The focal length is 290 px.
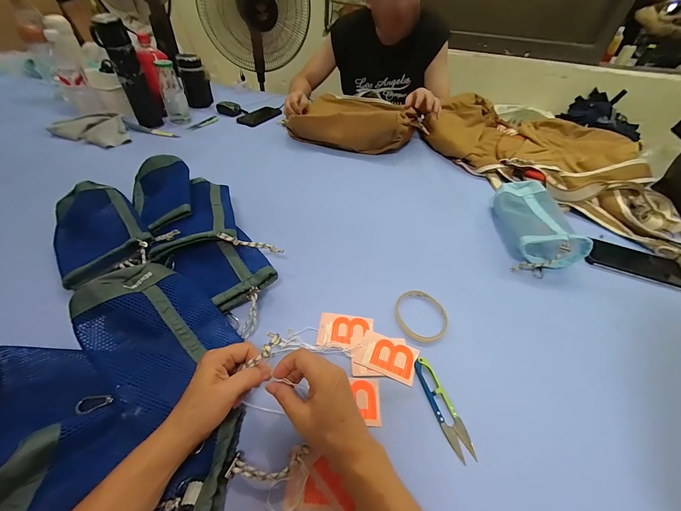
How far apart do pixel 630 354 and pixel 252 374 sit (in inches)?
21.83

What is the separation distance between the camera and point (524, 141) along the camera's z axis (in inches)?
33.71

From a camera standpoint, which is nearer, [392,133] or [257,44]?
[392,133]

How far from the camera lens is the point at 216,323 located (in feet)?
1.320

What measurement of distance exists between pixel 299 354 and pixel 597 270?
577mm

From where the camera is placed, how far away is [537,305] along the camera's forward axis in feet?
1.629

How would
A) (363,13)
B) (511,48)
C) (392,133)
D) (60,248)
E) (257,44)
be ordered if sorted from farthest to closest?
(511,48) → (257,44) → (363,13) → (392,133) → (60,248)

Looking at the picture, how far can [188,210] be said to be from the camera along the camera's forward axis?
51.1 cm

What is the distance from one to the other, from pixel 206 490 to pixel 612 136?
1219 mm

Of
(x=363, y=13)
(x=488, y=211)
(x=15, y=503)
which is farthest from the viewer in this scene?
(x=363, y=13)

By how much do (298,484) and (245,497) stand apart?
5.2cm

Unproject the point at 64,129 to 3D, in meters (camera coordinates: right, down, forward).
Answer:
(-0.724, -0.330, 0.761)

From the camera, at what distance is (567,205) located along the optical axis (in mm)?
685

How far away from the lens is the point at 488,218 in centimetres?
62.6

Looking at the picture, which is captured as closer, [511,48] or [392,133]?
[392,133]

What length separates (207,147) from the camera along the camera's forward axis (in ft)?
2.695

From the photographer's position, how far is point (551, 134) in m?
0.900

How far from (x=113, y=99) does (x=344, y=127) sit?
0.687 meters

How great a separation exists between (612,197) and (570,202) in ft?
0.274

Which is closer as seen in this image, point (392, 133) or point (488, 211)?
point (488, 211)

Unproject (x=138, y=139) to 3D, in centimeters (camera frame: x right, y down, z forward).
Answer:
(-56.5, -32.4, 81.1)

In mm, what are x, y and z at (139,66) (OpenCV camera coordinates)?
(-546, -514, 788)

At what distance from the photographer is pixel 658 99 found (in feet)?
5.159
